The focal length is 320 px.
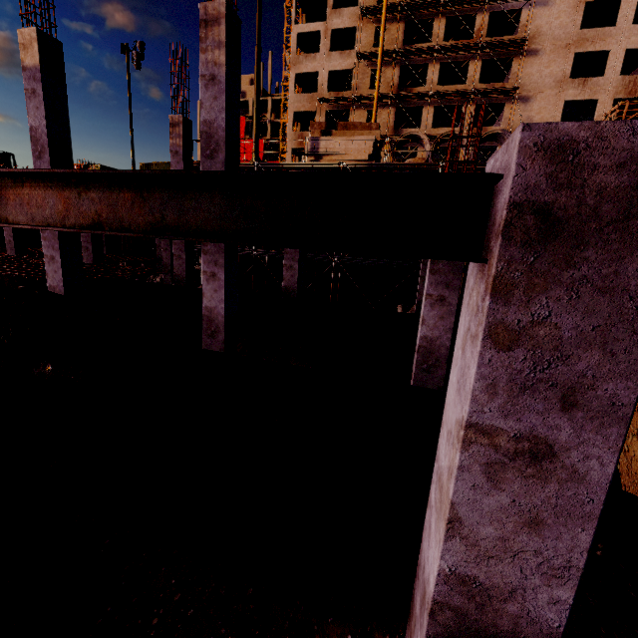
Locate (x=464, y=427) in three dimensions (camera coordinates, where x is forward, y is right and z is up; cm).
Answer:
(148, 67, -50)

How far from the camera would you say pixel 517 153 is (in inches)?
48.0

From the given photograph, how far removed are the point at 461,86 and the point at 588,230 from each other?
4193 cm

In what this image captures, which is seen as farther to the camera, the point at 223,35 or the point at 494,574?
the point at 223,35

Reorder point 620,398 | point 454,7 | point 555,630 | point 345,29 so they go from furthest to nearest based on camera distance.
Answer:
point 345,29, point 454,7, point 555,630, point 620,398

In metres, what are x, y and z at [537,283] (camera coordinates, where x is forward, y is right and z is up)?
(1.29, 0.88, 0.14)

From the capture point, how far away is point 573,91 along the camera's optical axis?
100 ft

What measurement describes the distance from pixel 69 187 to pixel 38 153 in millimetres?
8696

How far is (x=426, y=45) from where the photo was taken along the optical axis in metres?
33.1

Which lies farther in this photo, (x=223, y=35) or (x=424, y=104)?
(x=424, y=104)

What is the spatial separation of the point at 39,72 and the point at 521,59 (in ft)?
133

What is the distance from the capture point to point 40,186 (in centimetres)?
225

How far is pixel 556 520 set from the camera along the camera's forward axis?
4.75 feet

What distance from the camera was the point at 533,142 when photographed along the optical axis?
3.93ft

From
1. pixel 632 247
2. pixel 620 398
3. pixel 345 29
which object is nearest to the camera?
pixel 632 247

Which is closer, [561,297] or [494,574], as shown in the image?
[561,297]

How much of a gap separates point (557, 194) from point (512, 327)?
0.53m

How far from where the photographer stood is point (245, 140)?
6266 cm

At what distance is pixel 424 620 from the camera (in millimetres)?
1813

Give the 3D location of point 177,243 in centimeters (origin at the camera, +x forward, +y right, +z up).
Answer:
(1327, -587, 313)

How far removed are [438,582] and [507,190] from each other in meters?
1.94

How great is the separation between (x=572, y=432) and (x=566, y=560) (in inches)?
25.4

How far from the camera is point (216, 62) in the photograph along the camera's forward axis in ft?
21.1
